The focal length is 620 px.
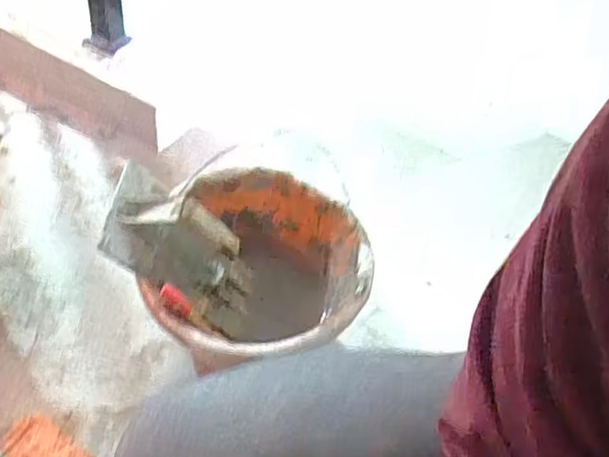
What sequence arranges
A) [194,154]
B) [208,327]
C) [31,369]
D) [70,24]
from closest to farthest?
[208,327], [31,369], [70,24], [194,154]

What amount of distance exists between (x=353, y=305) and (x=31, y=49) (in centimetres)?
65.4

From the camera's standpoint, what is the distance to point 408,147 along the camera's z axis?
1.238 m

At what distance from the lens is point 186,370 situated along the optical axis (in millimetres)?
743

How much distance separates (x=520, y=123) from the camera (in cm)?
117.1

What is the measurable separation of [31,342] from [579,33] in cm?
96.2

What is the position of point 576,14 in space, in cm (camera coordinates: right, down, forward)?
(41.1, -32.3, 100.8)

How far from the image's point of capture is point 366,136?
1.209 m

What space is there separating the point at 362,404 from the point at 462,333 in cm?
101.1

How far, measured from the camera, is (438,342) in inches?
57.32

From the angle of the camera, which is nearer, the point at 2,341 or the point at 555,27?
the point at 2,341

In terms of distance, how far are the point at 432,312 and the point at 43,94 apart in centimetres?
95.5

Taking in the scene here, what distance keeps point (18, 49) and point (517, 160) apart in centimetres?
91.4

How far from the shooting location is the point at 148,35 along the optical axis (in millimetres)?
902

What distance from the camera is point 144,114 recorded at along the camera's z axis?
2.948 feet

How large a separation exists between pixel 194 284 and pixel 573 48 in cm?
78.4

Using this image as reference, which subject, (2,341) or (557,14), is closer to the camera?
(2,341)

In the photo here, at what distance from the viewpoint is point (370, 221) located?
1.430 metres

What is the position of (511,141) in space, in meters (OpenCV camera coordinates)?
(0.379, -0.158, 1.194)

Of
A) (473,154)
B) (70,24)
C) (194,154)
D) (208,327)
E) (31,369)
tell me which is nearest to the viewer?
(208,327)

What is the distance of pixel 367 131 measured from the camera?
119.2 cm

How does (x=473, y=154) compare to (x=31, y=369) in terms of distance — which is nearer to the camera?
(x=31, y=369)

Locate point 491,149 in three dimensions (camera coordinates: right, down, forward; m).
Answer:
(0.345, -0.144, 1.202)
